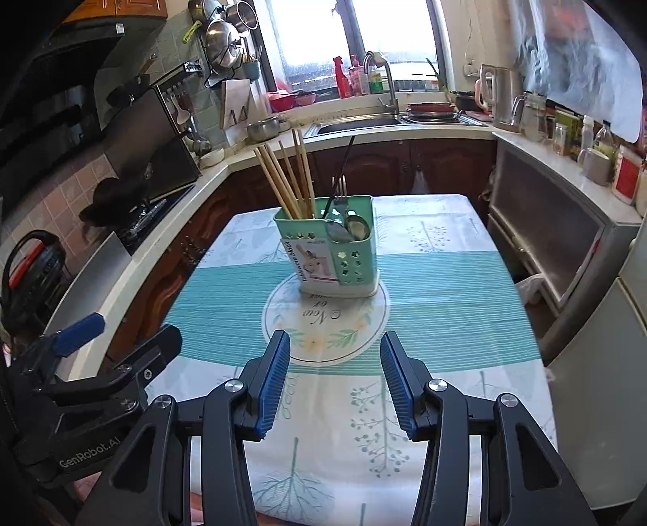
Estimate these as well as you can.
What distance separates the spot at (347, 444) from the camera? 268 millimetres
What's the camera's distance to the spot at (442, 402)? 68 millimetres
Estimate the distance between the camera and the spot at (408, 287). 445 millimetres
Work out how far the spot at (245, 172) is from the camera's viewpoint. 1131 millimetres
What's the extra depth of the spot at (185, 242) beyond the spot at (442, 346)? 416 millimetres
How far from the spot at (245, 172) is the spot at (347, 444)? 1227 millimetres
depth of the spot at (372, 282) 402 millimetres
